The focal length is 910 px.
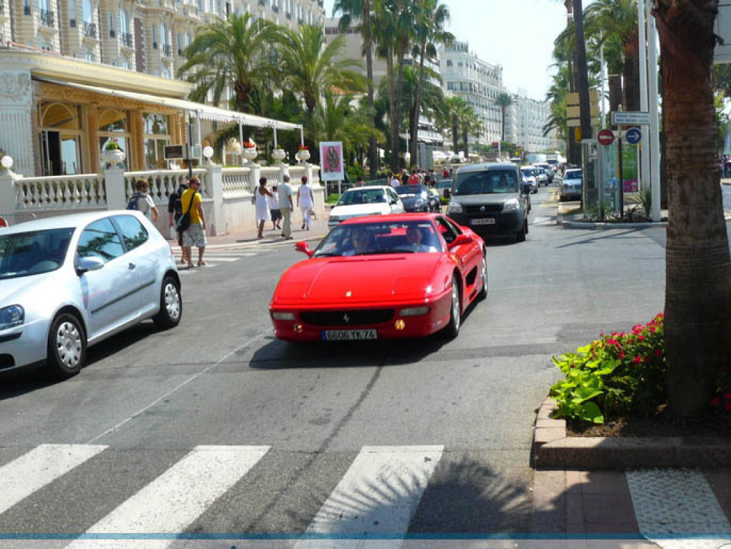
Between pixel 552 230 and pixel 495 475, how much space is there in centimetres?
2186

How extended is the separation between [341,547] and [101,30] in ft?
156

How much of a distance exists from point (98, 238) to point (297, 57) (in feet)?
128

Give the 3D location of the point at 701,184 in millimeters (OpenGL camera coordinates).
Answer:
(2096, 559, -5654)

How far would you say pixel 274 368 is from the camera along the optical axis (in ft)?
29.2

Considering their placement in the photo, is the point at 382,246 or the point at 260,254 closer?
the point at 382,246

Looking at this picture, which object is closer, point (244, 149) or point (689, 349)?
point (689, 349)

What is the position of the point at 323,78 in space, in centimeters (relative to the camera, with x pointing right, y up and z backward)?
(-223, 1052, -4896)

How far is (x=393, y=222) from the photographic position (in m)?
10.7

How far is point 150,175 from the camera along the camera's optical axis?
2745cm

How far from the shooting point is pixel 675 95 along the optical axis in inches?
225

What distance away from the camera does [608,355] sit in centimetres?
661

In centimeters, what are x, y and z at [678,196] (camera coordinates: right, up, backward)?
(198, 50, -574)

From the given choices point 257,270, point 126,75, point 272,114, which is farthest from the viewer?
point 272,114

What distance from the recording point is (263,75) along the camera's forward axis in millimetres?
46399

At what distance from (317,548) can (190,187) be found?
47.9 ft

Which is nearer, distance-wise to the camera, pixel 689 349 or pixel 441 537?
pixel 441 537

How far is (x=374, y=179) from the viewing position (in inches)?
2192

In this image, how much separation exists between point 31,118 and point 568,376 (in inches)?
1160

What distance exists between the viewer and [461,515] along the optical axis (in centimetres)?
480

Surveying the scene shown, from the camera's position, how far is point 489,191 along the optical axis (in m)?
23.4

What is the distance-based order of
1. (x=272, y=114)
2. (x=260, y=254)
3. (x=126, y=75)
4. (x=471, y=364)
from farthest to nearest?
(x=272, y=114) > (x=126, y=75) > (x=260, y=254) > (x=471, y=364)

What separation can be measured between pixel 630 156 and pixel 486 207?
1084 centimetres
